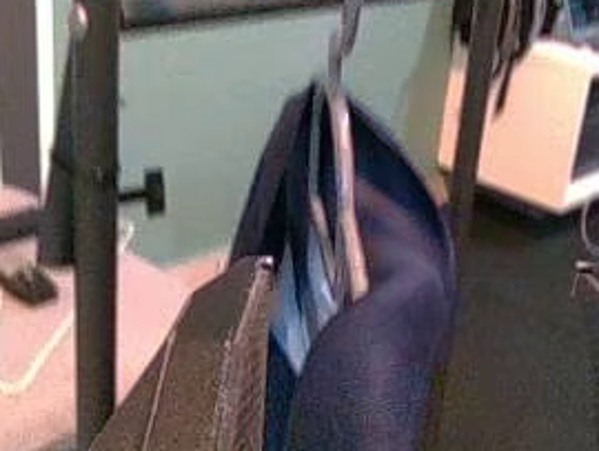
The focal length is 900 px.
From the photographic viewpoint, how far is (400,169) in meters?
0.30

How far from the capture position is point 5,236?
1.10 metres

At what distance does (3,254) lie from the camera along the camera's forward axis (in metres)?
1.06

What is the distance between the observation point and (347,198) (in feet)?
0.86

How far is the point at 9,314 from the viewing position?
0.97 meters

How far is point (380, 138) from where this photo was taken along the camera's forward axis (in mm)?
296

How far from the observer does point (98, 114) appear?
381mm

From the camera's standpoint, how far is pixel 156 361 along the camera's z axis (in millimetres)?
88
